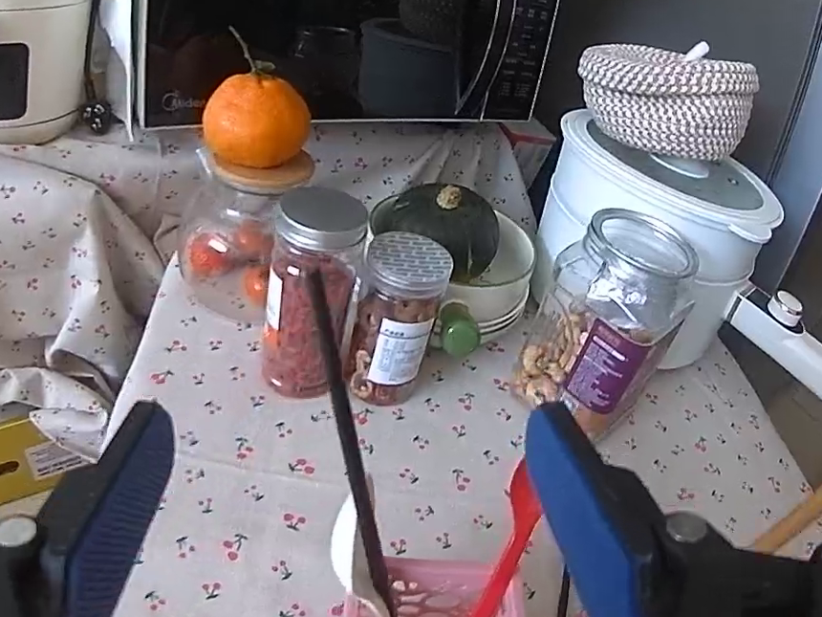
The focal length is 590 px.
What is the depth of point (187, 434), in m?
0.384
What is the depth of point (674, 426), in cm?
45.2
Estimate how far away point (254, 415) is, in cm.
41.1
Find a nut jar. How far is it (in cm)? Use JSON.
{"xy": [614, 310], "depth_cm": 37.6}
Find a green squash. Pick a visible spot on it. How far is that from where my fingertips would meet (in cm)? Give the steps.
Where the fingertips would meet: pixel (346, 416), depth ~ 13.1 cm
Green squash: pixel (449, 215), depth ~ 48.2 cm
Ahead = object depth - fingertip depth = 48.2 - 13.1 = 35.1 cm
Right of the fingertips ~ 8.5 cm
Down from the fingertips ~ -7.4 cm
Distance = sqrt(ahead**2 + right**2 + down**2) = sqrt(35.1**2 + 8.5**2 + (-7.4)**2) = 36.9 cm
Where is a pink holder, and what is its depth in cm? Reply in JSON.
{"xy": [433, 590], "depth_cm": 23.5}
